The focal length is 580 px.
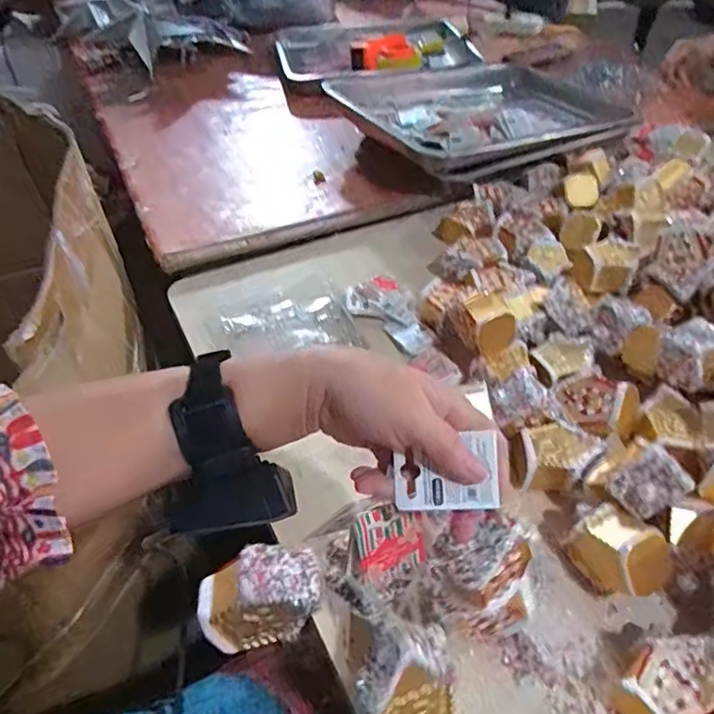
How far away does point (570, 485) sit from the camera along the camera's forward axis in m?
0.56

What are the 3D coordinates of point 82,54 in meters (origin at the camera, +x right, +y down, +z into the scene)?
(-0.640, -0.705, 1.347)

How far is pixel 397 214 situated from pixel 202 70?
28.17 inches

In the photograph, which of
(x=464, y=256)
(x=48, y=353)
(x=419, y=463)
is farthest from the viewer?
(x=464, y=256)

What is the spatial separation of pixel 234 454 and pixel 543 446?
339 millimetres

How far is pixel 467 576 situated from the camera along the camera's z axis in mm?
374

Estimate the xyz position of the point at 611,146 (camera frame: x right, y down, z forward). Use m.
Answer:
(0.452, -0.374, 1.027)

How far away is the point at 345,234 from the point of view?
862 mm

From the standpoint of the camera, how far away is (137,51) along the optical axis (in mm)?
1207

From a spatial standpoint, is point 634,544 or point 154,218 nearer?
point 634,544

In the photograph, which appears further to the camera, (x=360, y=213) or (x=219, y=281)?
(x=360, y=213)

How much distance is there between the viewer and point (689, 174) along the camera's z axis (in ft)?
2.65

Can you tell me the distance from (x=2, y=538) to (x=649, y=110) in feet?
4.39

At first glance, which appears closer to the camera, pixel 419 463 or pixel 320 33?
pixel 419 463

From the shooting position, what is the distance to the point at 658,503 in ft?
1.60

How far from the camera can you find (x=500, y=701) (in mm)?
449

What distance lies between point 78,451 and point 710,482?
0.50 m

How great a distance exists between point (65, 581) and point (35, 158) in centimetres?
65.8

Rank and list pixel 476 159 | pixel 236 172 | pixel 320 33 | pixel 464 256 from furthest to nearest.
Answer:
pixel 320 33 > pixel 236 172 > pixel 476 159 > pixel 464 256

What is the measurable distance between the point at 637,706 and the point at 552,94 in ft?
3.63

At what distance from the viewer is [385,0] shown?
1.75 m

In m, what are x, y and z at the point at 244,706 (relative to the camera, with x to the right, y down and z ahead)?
(-0.099, 0.307, 0.508)

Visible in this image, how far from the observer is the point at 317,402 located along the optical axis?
330 millimetres
